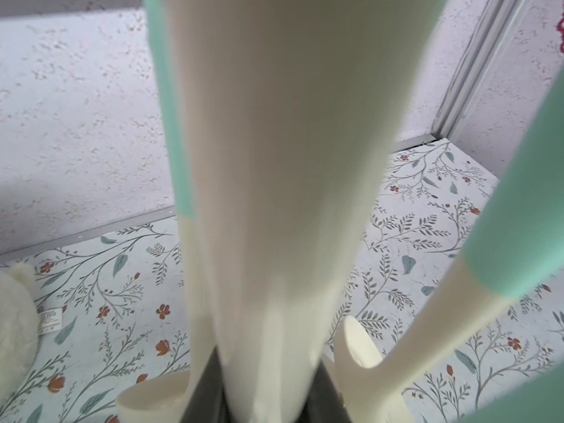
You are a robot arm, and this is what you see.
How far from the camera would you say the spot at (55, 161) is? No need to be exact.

about 37 cm

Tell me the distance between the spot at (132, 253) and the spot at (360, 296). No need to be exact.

about 30 cm

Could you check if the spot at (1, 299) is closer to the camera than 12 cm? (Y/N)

N

